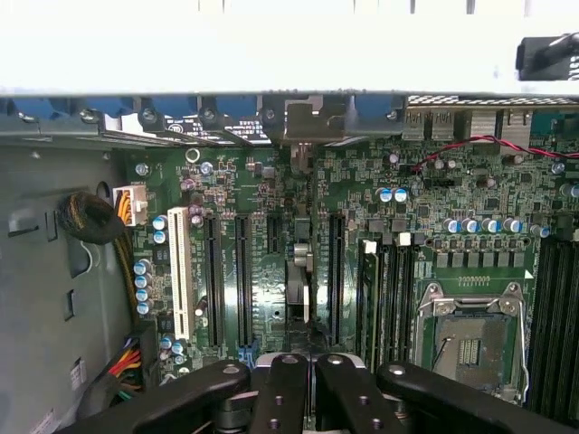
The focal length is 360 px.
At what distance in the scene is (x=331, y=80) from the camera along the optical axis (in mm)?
78

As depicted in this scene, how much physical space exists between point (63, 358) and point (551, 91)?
22.0cm

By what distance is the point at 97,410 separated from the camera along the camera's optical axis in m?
0.186

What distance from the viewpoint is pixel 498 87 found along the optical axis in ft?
0.259

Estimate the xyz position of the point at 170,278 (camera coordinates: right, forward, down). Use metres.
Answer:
(-0.080, 0.239, 0.039)

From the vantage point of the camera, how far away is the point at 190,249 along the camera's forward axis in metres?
0.235

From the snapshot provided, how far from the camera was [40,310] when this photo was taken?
16.0 centimetres

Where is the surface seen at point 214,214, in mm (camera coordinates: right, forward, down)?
(-48, 232, -4)

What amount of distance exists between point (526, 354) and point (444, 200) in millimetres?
128

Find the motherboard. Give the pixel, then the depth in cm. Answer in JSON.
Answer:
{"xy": [271, 298], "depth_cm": 24.2}

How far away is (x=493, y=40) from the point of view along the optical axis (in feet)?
0.253

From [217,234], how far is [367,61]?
0.569 ft

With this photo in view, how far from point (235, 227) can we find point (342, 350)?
11.2cm

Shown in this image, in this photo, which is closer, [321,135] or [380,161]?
[321,135]

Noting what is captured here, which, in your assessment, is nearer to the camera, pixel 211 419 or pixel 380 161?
pixel 211 419

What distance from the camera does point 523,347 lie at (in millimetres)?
248

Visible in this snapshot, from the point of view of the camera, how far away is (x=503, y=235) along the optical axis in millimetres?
237

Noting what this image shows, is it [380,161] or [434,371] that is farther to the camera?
[434,371]
